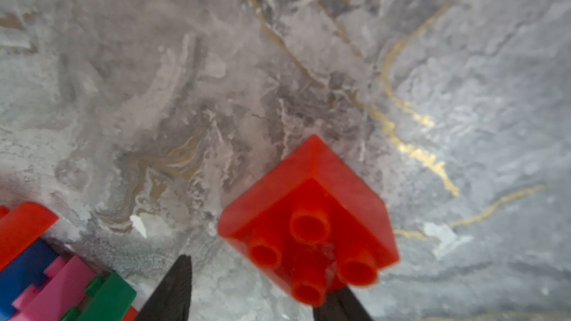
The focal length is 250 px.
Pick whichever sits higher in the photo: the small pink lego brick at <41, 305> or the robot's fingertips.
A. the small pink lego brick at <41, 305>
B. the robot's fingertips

B.

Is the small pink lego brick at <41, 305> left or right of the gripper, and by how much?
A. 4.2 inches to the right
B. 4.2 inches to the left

B.

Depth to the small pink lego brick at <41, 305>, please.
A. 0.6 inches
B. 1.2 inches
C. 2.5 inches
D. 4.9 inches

D.

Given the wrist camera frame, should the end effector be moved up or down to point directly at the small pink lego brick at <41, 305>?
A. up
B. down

B.

